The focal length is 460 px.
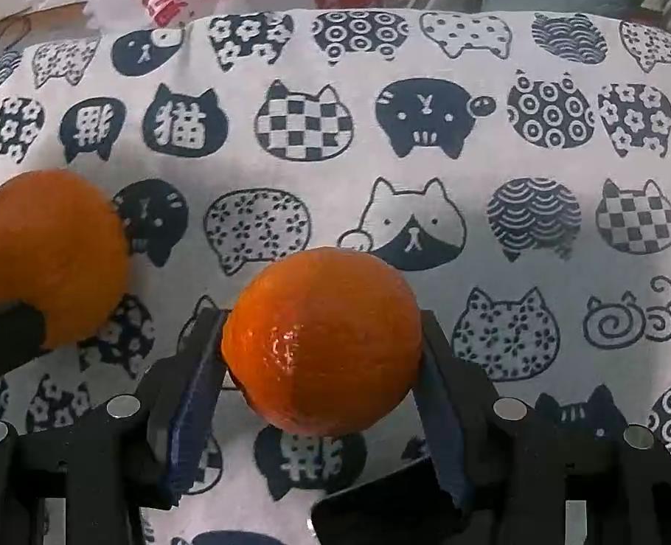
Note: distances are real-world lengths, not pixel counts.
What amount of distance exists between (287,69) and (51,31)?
856mm

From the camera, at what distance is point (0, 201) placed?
0.125m

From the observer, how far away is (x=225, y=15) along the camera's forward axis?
0.180 m

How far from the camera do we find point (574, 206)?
0.168m

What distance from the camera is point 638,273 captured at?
15.5 cm

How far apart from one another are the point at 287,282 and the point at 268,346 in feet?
0.050

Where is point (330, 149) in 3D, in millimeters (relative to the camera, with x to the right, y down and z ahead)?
(-2, -49, 177)

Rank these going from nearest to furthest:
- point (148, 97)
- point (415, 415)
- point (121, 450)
point (121, 450) < point (415, 415) < point (148, 97)

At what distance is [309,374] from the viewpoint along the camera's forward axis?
91mm

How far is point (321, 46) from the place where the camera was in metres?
0.177

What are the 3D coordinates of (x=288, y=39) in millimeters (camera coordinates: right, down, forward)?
(-20, -101, 178)

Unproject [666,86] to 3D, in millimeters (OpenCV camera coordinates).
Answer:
(159, -80, 160)

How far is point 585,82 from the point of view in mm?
169

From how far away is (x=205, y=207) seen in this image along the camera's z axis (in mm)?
178

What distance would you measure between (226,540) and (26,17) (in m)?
1.056

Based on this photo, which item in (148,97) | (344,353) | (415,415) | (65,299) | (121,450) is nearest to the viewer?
(121,450)

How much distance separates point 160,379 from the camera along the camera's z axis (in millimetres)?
89

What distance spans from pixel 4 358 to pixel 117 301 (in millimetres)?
58

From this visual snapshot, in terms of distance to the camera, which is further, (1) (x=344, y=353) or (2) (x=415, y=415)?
(2) (x=415, y=415)

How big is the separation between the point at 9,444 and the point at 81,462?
1.6 cm

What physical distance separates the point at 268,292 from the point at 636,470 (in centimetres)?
8.3

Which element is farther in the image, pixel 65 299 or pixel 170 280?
pixel 170 280

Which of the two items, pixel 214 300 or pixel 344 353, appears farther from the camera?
pixel 214 300
